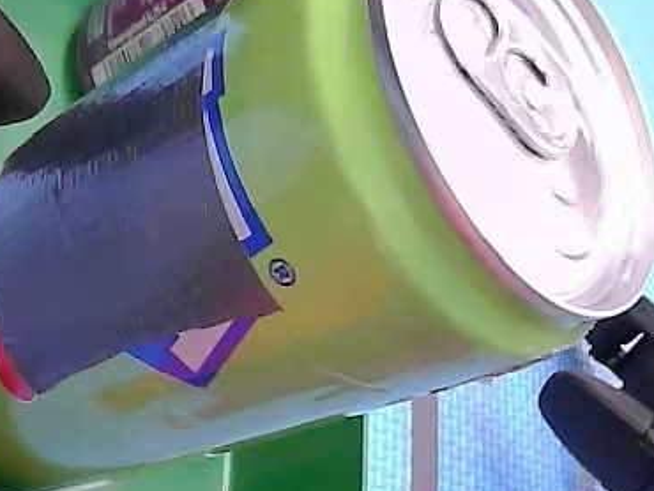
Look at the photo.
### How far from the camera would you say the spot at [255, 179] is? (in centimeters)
Approximately 12 centimeters

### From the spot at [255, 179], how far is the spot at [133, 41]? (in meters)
Approximately 0.14 meters

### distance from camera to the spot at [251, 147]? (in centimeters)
Approximately 12 centimeters

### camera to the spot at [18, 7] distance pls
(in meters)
Approximately 0.27 meters

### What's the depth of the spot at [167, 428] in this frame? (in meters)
Approximately 0.16 meters

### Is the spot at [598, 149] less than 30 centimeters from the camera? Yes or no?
Yes

